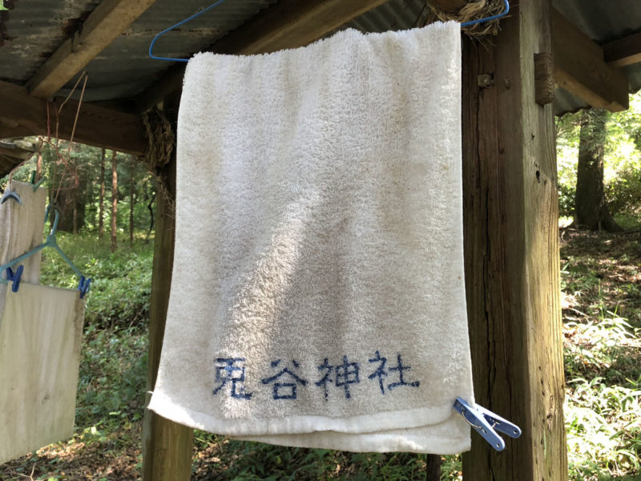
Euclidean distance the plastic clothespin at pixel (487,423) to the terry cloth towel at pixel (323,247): 26.3 cm
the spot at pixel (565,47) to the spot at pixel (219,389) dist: 76.6 cm
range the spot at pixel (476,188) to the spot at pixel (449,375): 26.3 cm
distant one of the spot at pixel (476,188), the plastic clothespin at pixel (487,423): the spot at pixel (476,188)
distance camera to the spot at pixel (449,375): 77.0 cm
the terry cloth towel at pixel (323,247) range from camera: 82.3 cm
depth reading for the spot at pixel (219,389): 81.1 cm
